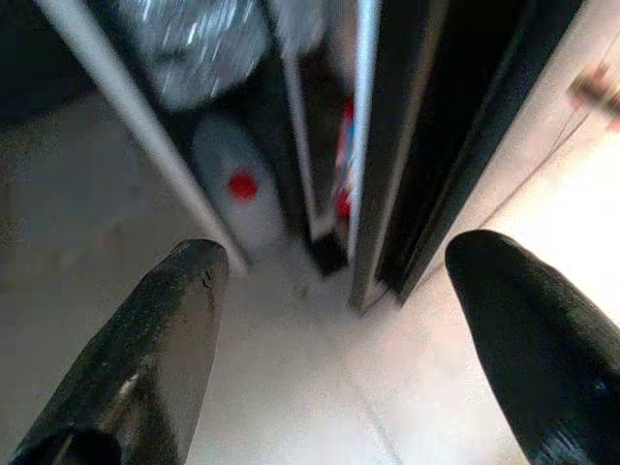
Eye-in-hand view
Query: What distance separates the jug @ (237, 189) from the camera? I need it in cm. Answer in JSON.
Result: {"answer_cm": 56.4}
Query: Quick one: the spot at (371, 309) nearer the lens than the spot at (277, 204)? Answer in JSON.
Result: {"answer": false}
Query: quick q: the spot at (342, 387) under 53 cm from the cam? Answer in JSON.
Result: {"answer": false}
